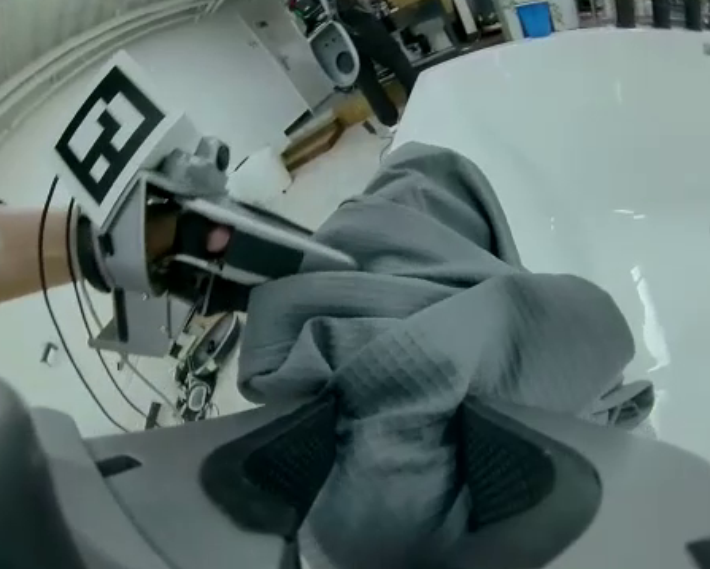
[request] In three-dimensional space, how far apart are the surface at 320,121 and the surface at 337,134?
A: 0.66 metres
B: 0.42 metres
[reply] B
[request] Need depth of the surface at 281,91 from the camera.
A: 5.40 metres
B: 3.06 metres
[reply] B
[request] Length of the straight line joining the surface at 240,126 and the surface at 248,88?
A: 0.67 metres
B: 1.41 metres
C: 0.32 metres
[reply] A
